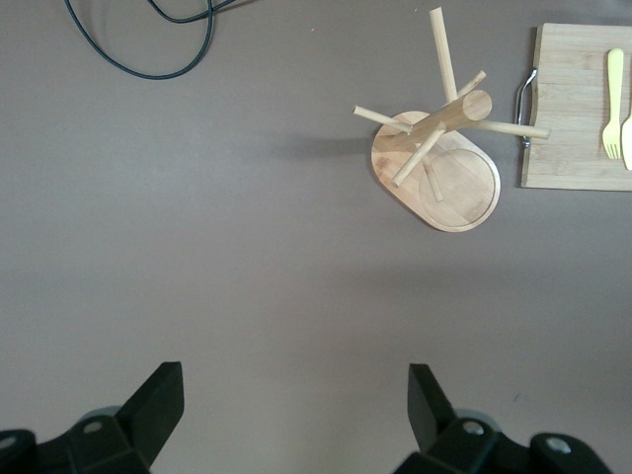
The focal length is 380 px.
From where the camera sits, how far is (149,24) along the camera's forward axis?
56.2 centimetres

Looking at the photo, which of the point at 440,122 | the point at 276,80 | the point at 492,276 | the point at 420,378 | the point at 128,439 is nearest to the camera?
the point at 128,439

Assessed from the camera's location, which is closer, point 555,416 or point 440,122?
point 440,122

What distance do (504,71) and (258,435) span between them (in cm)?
71.6

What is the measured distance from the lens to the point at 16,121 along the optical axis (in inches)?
22.67

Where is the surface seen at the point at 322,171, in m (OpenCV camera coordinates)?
(0.005, -0.109, 0.597)

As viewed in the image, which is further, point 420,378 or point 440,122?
point 440,122

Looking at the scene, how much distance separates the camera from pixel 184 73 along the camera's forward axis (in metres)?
0.57

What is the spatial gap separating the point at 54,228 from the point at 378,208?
0.51 meters

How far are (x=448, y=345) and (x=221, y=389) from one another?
1.281ft

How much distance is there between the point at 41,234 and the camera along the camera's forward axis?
1.971 feet

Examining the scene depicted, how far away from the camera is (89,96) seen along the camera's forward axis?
57.4 cm

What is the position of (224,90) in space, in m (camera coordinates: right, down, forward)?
(-0.143, -0.228, 0.577)

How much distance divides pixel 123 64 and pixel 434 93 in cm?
47.2

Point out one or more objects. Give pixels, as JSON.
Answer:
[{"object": "peg stand", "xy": [438, 149]}]

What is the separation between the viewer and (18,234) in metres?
0.60

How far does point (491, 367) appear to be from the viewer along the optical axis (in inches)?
25.56

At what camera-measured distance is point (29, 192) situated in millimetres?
591
